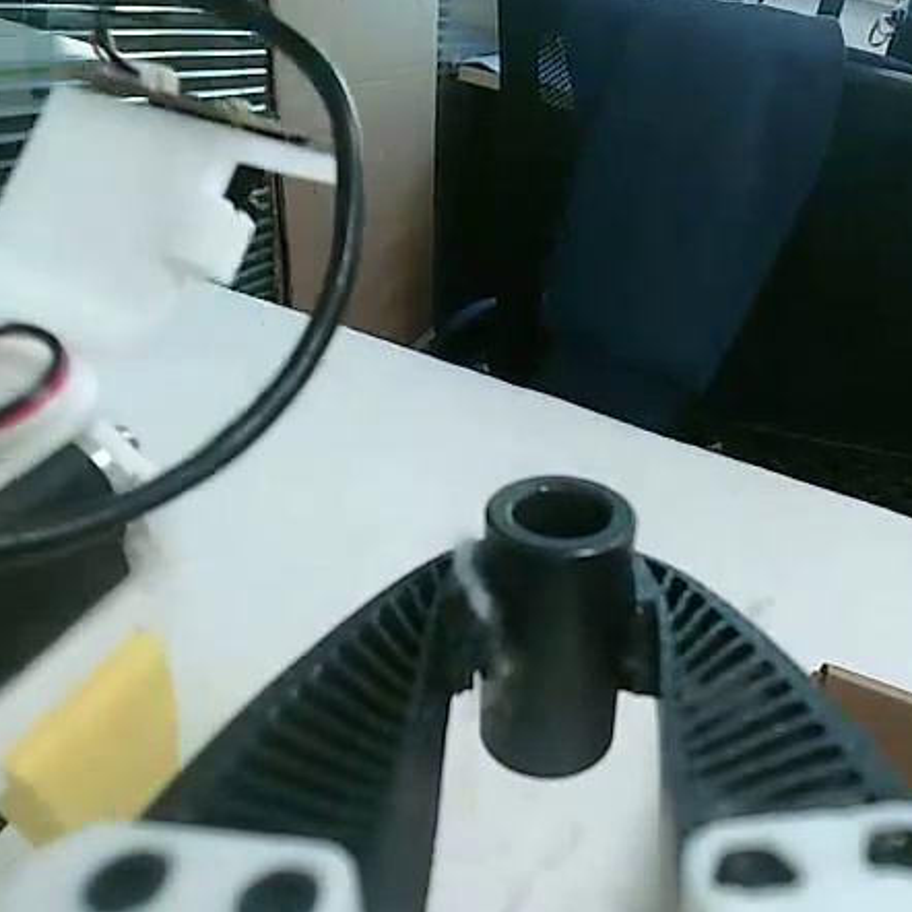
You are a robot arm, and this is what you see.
At what distance from the camera does the black sleeve appear, in cm? Round it.
Answer:
12 centimetres
Planning a pinch grasp on the black sleeve: how wide is it, in cm? Round it.
Answer:
2 centimetres
Along whichever side is longest, how long is the black sleeve, in cm? Round it.
Answer:
4 centimetres
